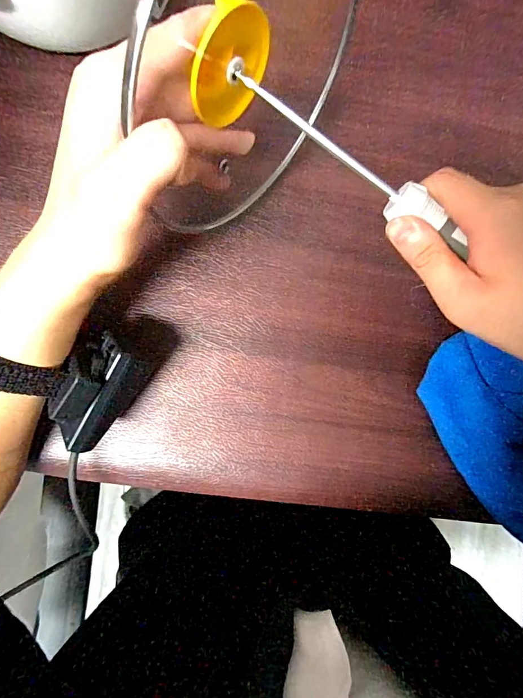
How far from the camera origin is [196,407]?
287 millimetres

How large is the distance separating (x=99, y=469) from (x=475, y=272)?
0.858ft

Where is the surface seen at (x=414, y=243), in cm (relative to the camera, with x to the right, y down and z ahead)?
(7.7, -5.3, 19.8)

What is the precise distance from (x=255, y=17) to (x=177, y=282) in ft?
0.524

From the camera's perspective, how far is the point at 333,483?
11.70 inches

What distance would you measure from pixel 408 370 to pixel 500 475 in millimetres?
94

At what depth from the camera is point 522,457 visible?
266 mm

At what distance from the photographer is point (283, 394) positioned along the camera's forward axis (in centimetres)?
29.4

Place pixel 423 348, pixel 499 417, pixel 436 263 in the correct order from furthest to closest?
pixel 423 348
pixel 499 417
pixel 436 263

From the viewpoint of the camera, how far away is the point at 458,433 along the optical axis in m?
0.286

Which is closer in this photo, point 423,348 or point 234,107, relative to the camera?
point 234,107

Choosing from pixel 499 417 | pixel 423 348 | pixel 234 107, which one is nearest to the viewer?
pixel 234 107

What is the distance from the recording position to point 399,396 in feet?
0.986

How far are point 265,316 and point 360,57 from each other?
22.1cm

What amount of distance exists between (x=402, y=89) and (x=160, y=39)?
0.231 m

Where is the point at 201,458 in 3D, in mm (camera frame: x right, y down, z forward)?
(-43, 78, 285)

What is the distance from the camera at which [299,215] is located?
0.300 m

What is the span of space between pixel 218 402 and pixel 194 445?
0.035 metres

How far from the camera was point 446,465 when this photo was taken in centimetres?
30.1

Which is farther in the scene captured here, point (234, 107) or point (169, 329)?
point (169, 329)

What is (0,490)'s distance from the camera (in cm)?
24.0

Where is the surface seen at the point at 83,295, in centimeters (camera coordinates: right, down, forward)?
(-8.5, -2.6, 19.1)

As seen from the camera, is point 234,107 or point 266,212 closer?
point 234,107
